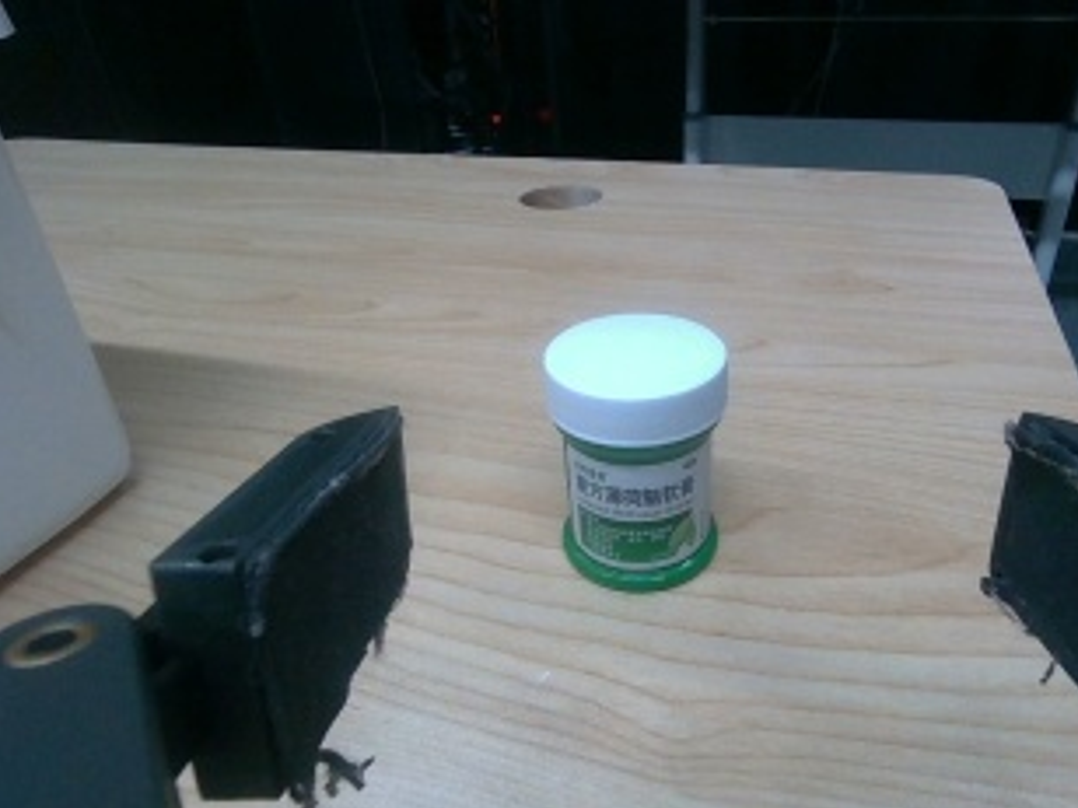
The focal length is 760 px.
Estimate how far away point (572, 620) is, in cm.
17.6
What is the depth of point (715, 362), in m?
0.17
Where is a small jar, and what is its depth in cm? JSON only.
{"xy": [635, 365], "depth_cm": 16.5}
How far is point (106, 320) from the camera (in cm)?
32.8
